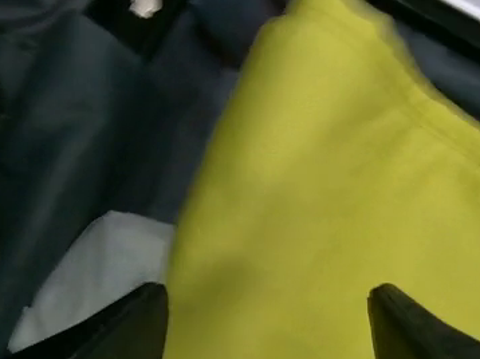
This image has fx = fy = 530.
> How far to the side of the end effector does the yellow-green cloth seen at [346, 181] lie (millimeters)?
right: 40 millimeters
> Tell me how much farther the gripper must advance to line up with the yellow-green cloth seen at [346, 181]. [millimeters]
approx. 138 millimeters
